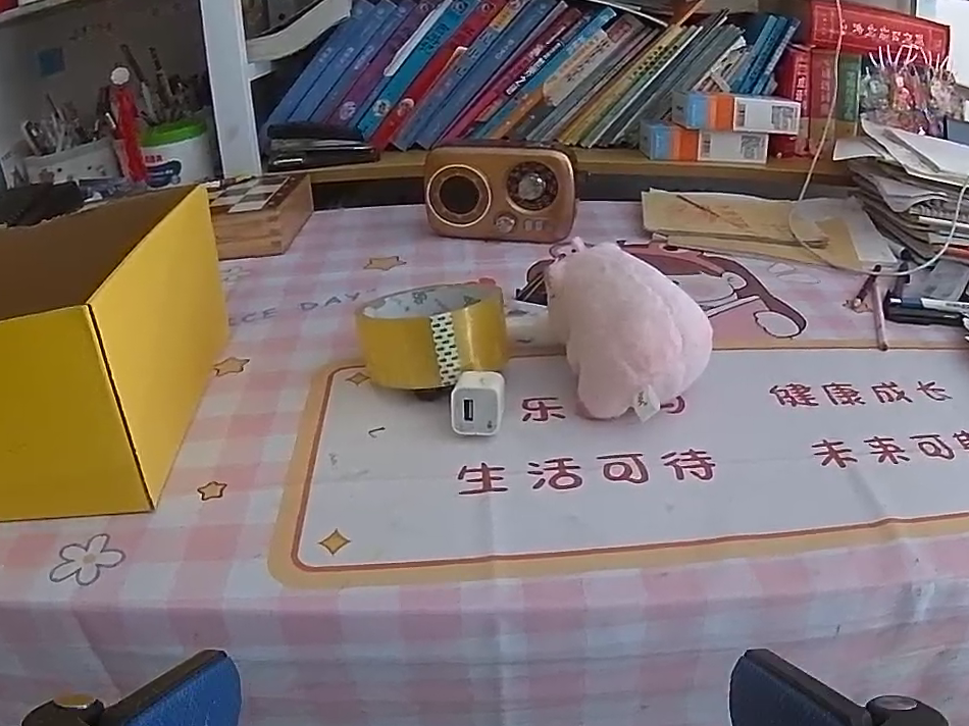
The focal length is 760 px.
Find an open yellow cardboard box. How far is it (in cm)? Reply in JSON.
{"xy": [1, 401], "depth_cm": 32.0}
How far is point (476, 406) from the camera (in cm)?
40.3
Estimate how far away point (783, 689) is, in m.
0.107
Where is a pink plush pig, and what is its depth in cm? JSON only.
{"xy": [628, 345], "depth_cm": 38.8}
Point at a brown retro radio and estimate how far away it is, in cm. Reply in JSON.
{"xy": [501, 192], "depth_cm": 64.4}
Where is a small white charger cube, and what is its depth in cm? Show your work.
Location: (477, 416)
Opposite edges: (476, 437), (478, 371)
Apparent size = sqrt((478 - 476)^2 + (437 - 371)^2) = 66 px
Actual size: about 3.5 cm
Depth = focal length * actual size / apparent size = 760 * 3.5 / 66 = 40.3 cm
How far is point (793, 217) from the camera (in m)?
0.707
